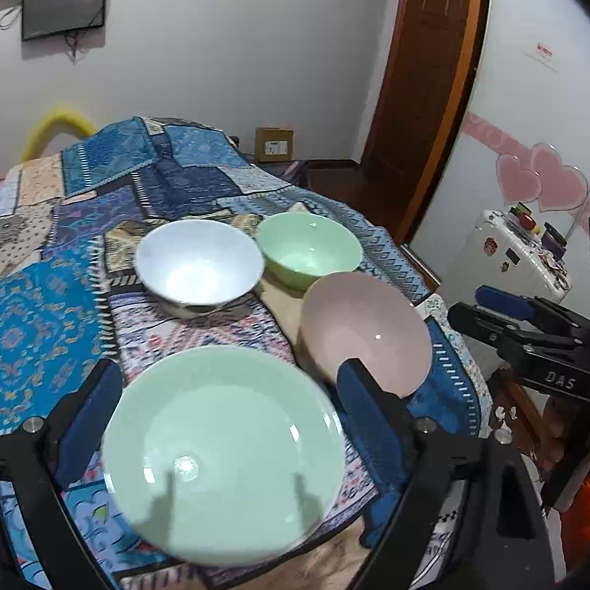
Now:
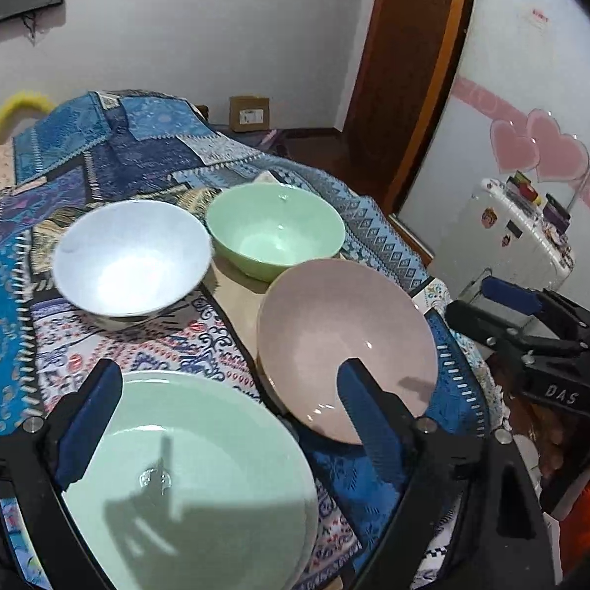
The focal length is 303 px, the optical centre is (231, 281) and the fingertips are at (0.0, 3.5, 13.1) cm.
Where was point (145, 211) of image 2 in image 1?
[207, 228]
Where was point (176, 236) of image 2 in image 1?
[232, 249]
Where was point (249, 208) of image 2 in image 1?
[286, 232]
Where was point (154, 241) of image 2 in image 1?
[215, 251]
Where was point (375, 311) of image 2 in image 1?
[386, 314]
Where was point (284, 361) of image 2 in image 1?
[317, 346]
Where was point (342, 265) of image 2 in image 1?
[361, 277]
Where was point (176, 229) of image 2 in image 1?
[233, 244]
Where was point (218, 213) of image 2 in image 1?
[264, 234]
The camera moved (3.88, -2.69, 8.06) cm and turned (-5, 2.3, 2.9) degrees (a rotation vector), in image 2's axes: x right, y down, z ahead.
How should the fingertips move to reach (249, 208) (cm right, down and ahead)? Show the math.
In image 1: (286, 232)
Lens distortion: too large to triangulate
Estimated depth ≈ 35.2 cm
Right of the camera = (x - centre x) * depth / focal length = (249 - 231) * 35.2 / 303 = 2.1 cm
Down from the camera = (y - centre y) * depth / focal length = (208 - 281) * 35.2 / 303 = -8.5 cm
From the fingertips = (right, down, depth) - fingertips = (2.1, -8.5, 35.2) - (0.0, 3.5, 13.1) = (2.1, -12.0, 22.1) cm
Between the fingers? no
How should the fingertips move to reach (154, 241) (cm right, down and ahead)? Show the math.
In image 1: (215, 251)
Lens distortion: too large to triangulate
Estimated depth ≈ 30.5 cm
Right of the camera ≈ -8.0 cm
Down from the camera ≈ -4.2 cm
From the fingertips = (right, down, depth) - fingertips = (-8.0, -4.2, 30.5) - (0.0, 3.5, 13.1) = (-8.0, -7.7, 17.4) cm
Between the fingers? no
